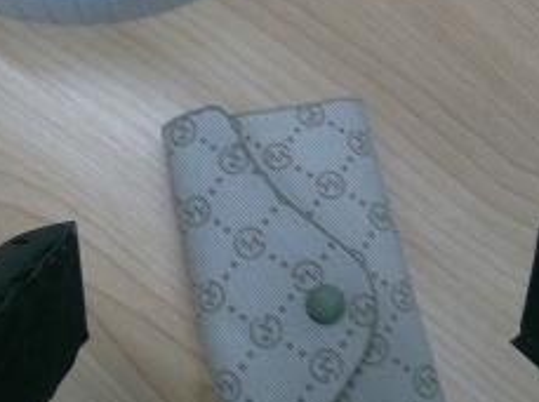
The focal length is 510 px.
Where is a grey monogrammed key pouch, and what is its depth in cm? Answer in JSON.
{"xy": [325, 384], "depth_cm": 13.2}
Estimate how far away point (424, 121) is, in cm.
18.2
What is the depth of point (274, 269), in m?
0.140
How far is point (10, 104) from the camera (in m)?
0.168
